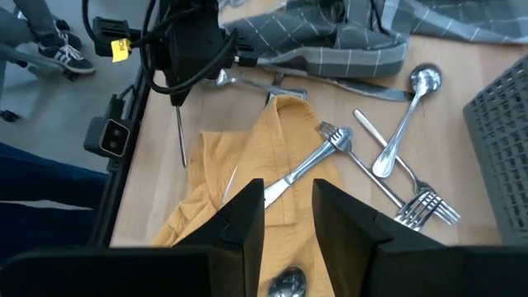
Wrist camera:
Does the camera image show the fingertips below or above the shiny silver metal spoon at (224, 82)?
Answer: below
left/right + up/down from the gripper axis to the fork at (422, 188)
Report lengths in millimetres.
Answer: right by 179, down by 103
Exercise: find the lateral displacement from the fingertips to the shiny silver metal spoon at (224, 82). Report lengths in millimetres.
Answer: left by 70
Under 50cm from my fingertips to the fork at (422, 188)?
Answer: yes
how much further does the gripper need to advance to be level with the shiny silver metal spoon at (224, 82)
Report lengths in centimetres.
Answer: 31.8
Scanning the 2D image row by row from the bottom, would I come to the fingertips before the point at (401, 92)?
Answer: yes
